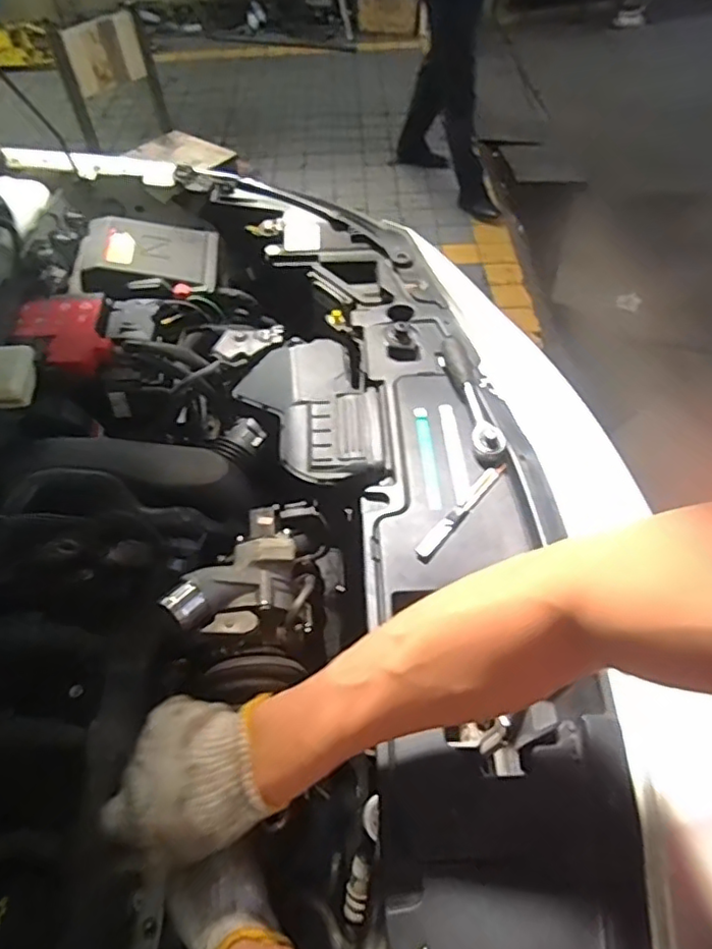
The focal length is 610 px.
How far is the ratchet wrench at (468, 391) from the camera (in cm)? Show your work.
Edge pixels: (452, 336), (496, 468)
Physical size across the line of sight ≈ 16.3 cm
Apparent size = √((496 − 452)² + (468 − 336)²) = 139 px
Distance = focal length × physical size / apparent size = 610 × 16.3 / 139 = 71.5 cm
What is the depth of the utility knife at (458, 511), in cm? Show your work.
Edge pixels: (504, 464), (417, 558)
Physical size across the line of sight ≈ 13.1 cm
Apparent size = √((504 − 417)² + (558 − 464)²) = 128 px
Distance = focal length × physical size / apparent size = 610 × 13.1 / 128 = 62.4 cm
